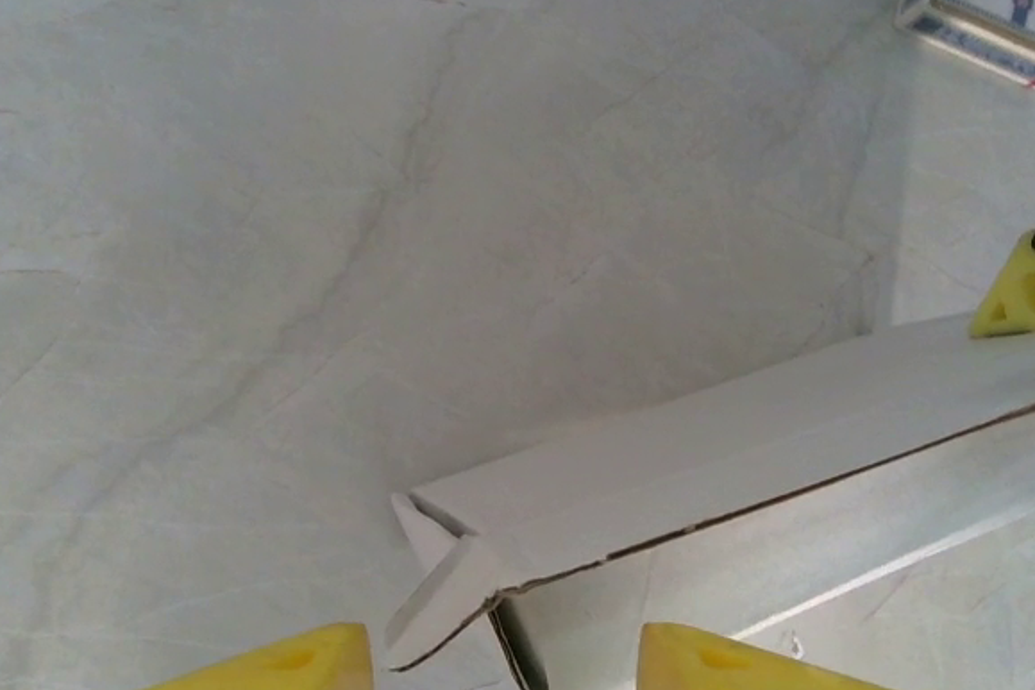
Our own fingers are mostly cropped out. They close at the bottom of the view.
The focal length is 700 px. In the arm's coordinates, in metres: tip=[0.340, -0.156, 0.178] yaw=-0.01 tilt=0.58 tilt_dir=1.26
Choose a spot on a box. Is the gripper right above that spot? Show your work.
Box: pixel (1007, 18)
Where the gripper would land: (484, 634)
Offset right in the picture ≈ 0.234 m
Offset up in the picture ≈ 0.204 m
Picture right, in the arm's axes = (cos(yaw), sin(yaw)) = (cos(-0.01), sin(-0.01)) = (1.000, -0.010)
Picture up, in the arm's axes = (-sin(yaw), cos(yaw)) = (0.010, 1.000)
Move = offset right · picture right + offset up · picture up = 0.234 · (1.000, -0.010) + 0.204 · (0.010, 1.000) = (0.236, 0.202) m
Goal = tip + move = (0.340, -0.156) + (0.236, 0.202) = (0.576, 0.046) m
Distance to move = √(0.236² + 0.202²) = 0.311 m
Lined up (within 0.02 m)? 0.311 ≥ 0.02, so no
